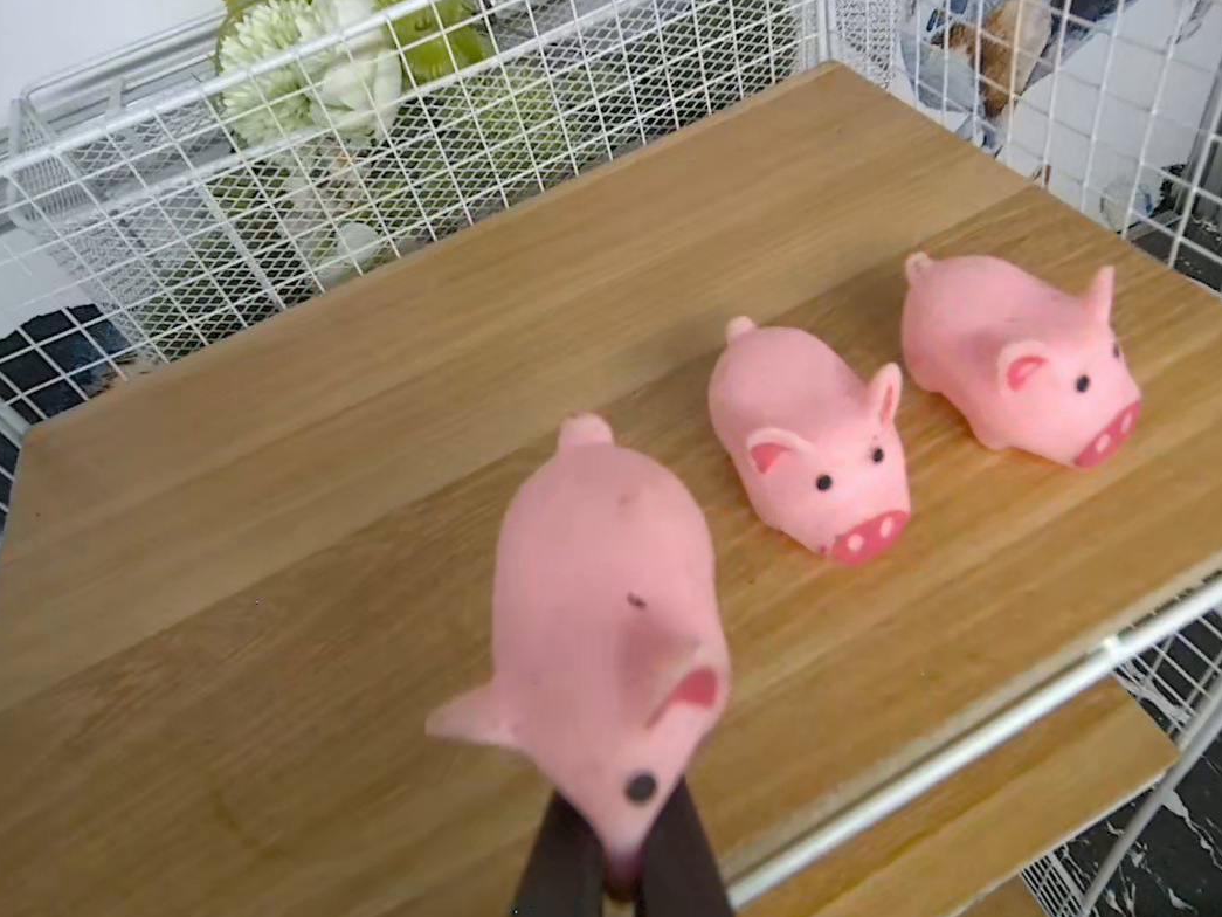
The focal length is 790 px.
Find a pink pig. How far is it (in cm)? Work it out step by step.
Position in the image: (808, 423)
Edges: (710, 408), (905, 473)
Size in the image = √((905 − 710)² + (473 − 408)²) = 206 px
Real size ≈ 3.9 cm
Depth = focal length × real size / size in the image = 790 × 3.9 / 206 = 15.0 cm
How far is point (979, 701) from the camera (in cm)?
13.3
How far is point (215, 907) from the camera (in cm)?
13.6
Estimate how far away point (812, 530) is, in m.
0.145
